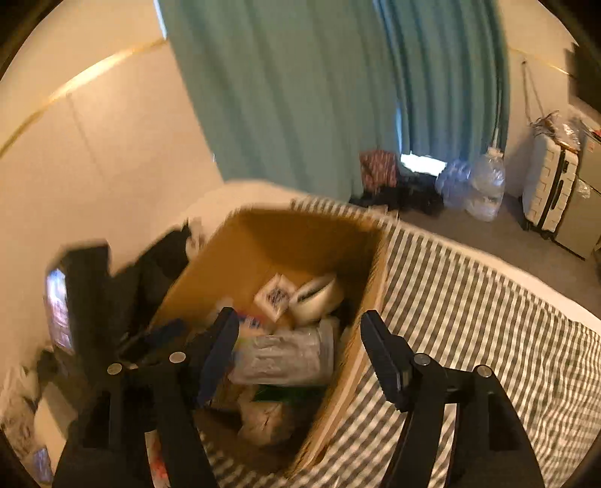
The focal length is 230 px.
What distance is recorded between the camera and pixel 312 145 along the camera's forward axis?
99.3 centimetres

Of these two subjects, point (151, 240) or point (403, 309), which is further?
point (151, 240)

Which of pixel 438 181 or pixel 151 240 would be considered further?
pixel 438 181

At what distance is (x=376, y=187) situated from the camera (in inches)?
54.79

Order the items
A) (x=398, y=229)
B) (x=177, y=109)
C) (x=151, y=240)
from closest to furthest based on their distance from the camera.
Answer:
(x=398, y=229) < (x=177, y=109) < (x=151, y=240)

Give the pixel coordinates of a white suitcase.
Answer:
(548, 188)

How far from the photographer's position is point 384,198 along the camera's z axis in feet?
4.265

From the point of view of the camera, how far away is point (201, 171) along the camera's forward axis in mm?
635

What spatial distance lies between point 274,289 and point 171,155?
49.2 cm

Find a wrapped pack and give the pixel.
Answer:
(286, 353)

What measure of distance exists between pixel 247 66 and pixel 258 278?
0.755 m

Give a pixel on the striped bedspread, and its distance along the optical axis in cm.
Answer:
[470,308], 27.0 cm

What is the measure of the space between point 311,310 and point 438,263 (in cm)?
21.5

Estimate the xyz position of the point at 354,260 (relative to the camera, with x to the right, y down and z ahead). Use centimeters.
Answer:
(7.2, 1.3, 30.7)

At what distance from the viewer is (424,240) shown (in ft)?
1.163

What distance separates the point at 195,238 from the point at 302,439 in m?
0.417

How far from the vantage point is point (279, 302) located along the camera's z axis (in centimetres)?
36.1

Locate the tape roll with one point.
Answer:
(316,297)

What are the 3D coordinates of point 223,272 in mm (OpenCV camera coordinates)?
(-118, 32, 332)

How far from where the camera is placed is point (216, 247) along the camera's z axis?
317 mm

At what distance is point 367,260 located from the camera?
0.295 metres
